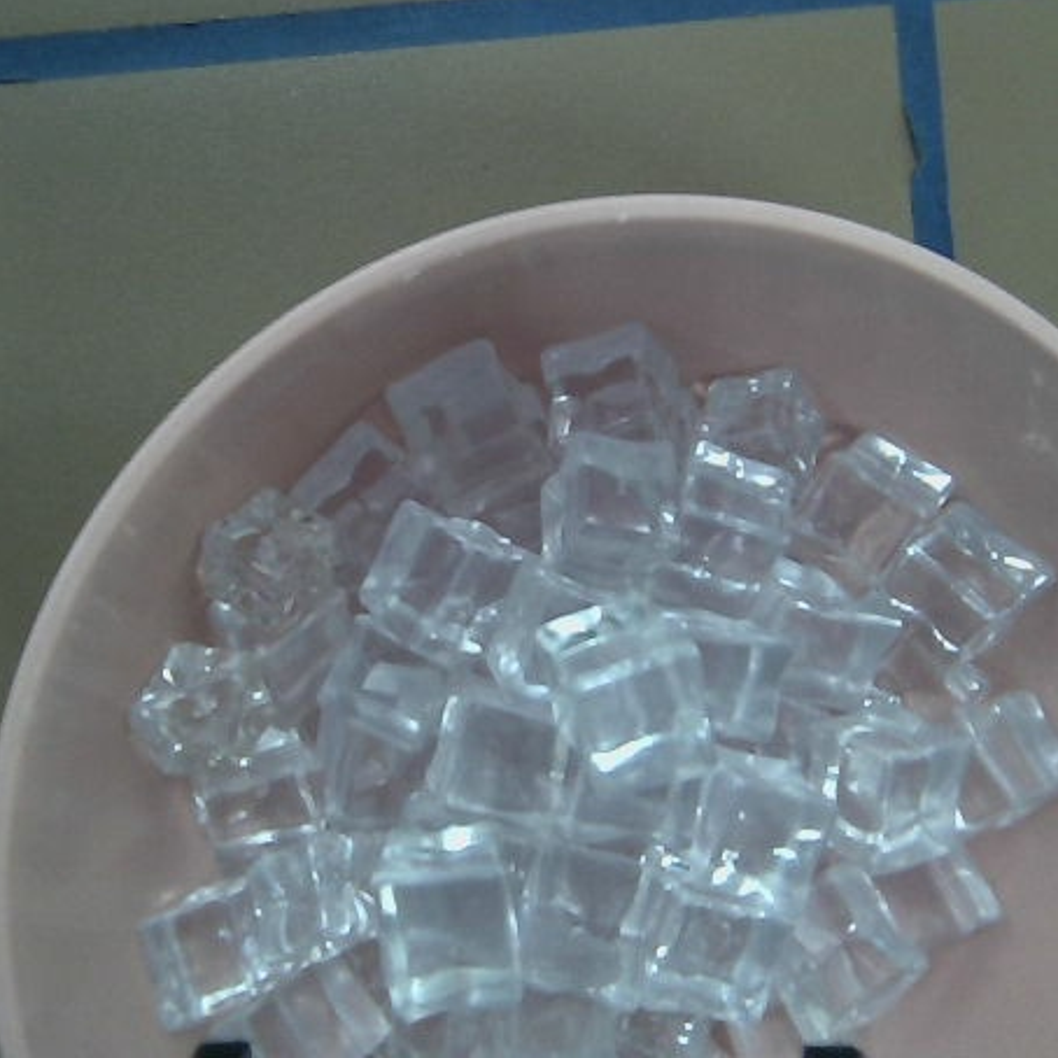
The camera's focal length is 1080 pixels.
Prompt: If the robot grabbed at the view's centre and missed the bowl at (919, 353), which way should the next attempt move, left or right?
Response: right

Prompt: Assuming x increases rightward, does the bowl at (919, 353) have a larger x-coordinate than the image's centre pixel?
Response: yes

